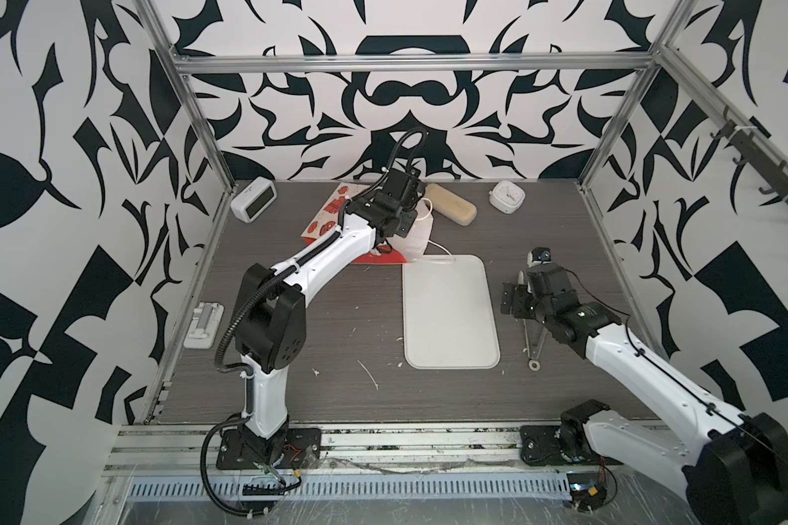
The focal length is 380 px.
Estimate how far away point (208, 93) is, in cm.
104.3
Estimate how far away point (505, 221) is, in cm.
113.7
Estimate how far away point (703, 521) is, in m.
0.43
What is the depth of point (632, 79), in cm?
99.8
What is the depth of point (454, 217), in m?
1.12
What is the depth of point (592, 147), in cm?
116.5
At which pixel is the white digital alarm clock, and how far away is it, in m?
(257, 197), 1.095 m
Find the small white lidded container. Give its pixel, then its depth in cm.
(507, 196), 114.8 cm
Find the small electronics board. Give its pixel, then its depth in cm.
(588, 491), 71.0 cm
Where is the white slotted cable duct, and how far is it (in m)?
(439, 485), 0.715 m
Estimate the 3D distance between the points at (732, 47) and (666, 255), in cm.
46.1
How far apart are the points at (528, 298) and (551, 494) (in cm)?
36.3
